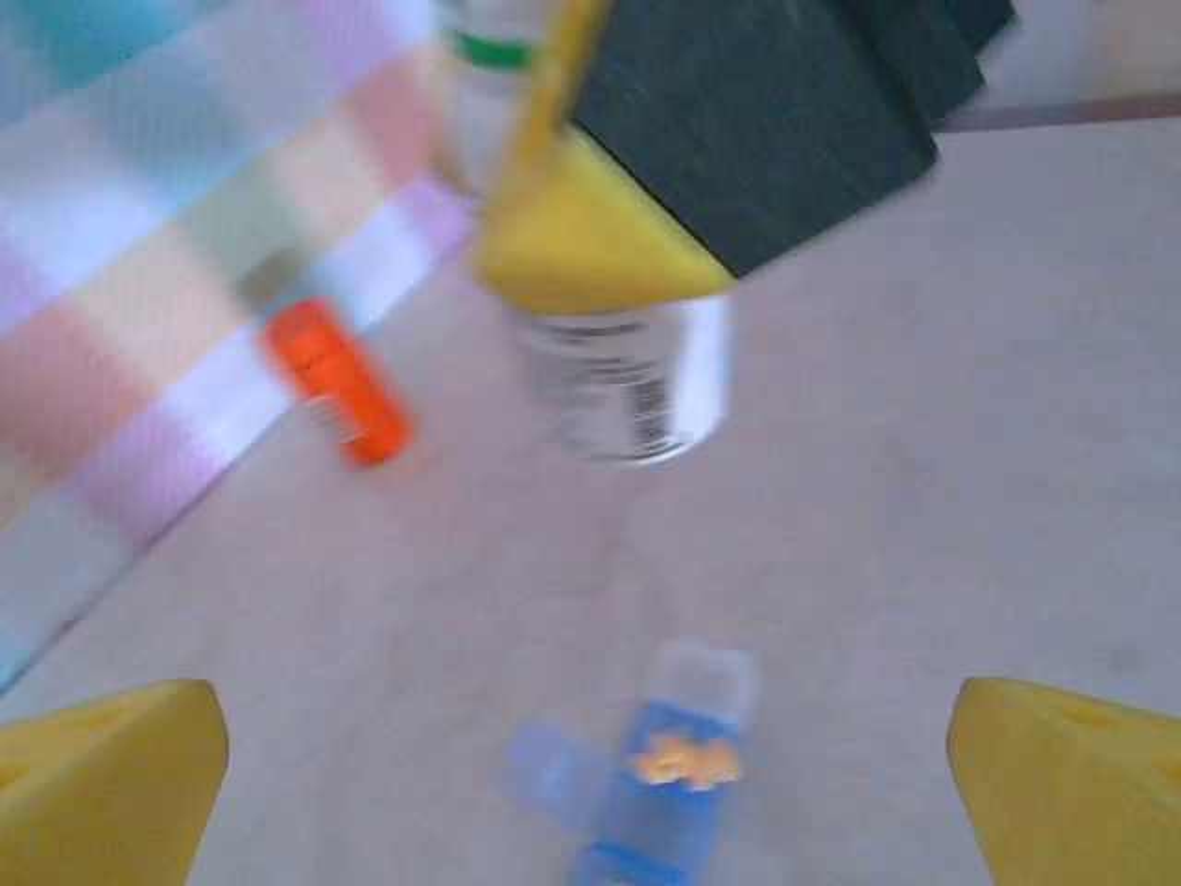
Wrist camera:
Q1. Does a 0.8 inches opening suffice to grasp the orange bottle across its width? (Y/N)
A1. N.

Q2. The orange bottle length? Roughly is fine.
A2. Roughly 5 inches.

